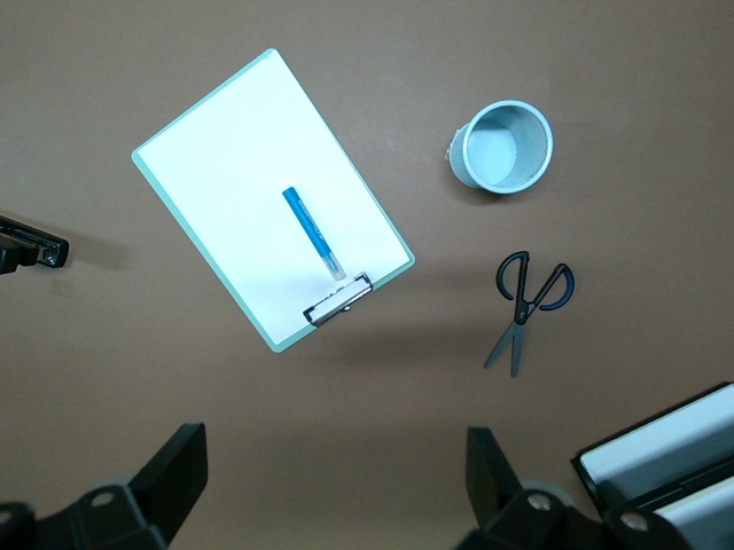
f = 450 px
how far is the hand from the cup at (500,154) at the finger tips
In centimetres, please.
roughly 44.8 cm

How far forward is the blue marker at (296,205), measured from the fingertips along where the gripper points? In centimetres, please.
38.9 cm ahead.

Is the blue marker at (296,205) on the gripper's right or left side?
Pretty sure it's left.

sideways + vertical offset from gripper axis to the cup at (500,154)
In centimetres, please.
Shift 17.0 cm to the right and 16.3 cm up.

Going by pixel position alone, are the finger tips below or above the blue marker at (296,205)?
In the image, the finger tips are below the blue marker at (296,205).

